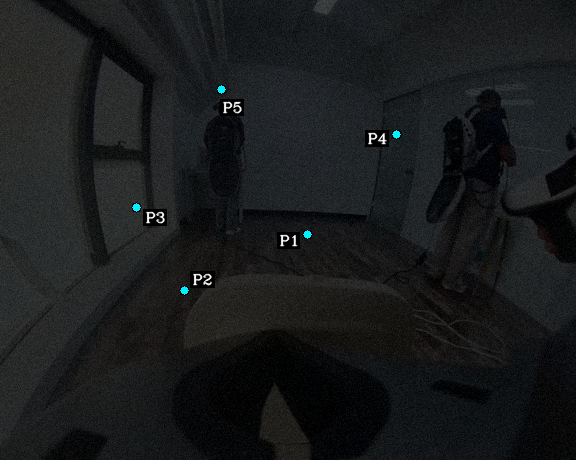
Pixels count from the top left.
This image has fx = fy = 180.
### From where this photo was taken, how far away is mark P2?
0.97 m

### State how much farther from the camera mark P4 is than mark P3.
1.18 m

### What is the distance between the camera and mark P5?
2.33 m

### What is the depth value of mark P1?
2.28 m

